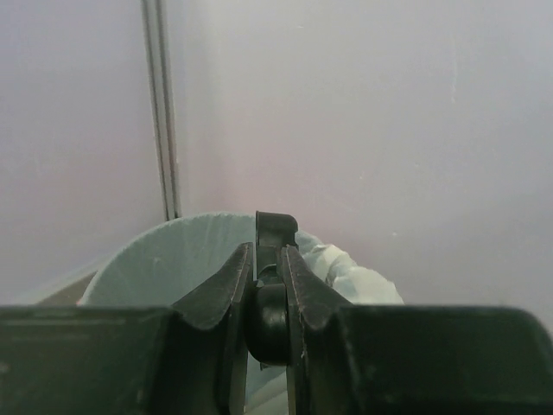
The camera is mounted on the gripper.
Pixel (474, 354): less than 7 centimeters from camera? Yes.
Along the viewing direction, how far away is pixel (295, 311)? About 7.7 centimeters.
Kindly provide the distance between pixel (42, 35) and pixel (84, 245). About 37.6 centimeters.
